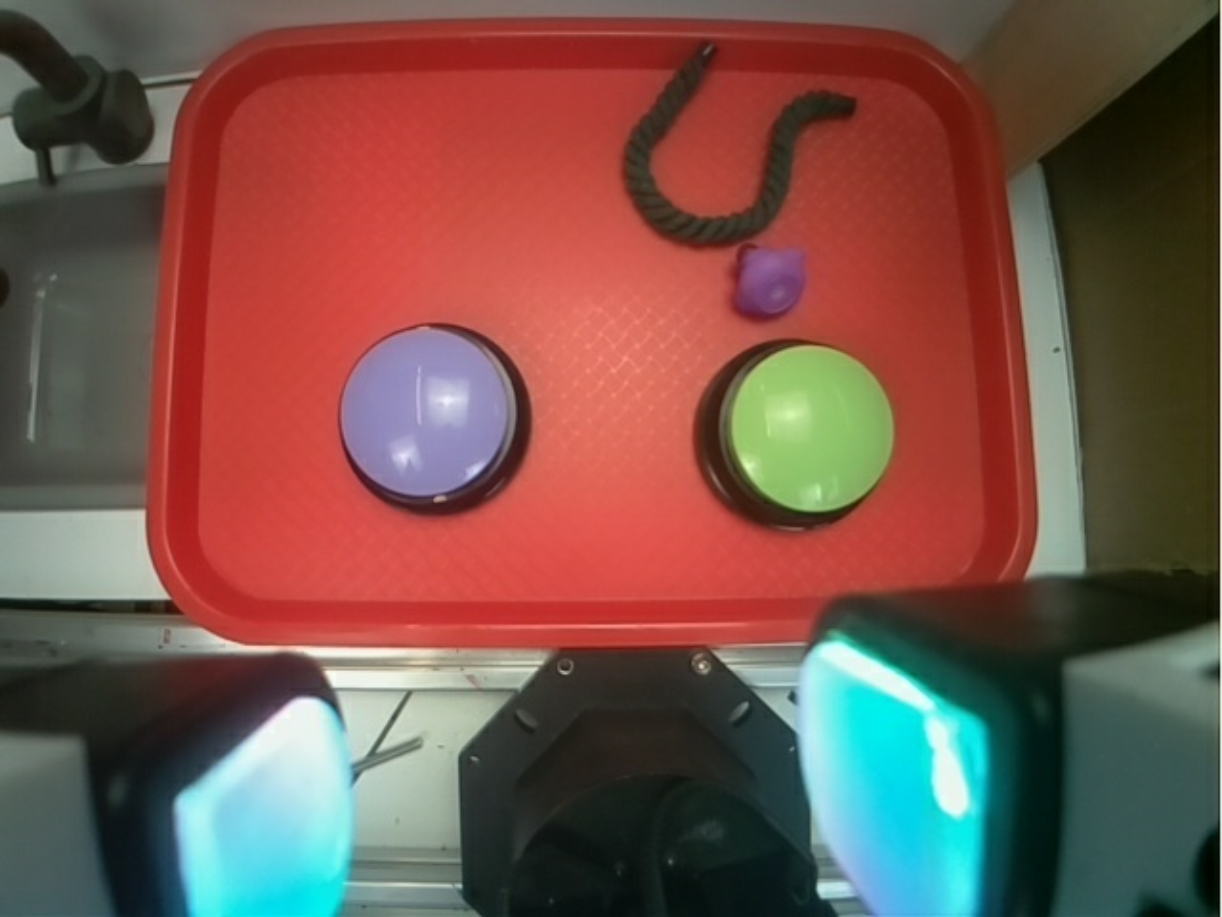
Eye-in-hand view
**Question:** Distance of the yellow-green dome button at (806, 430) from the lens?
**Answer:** 26.5 centimeters

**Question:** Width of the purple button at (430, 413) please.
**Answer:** 7.7 centimeters

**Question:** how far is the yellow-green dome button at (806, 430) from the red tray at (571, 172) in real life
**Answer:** 16.9 centimeters

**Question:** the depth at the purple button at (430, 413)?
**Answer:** 26.8 centimeters

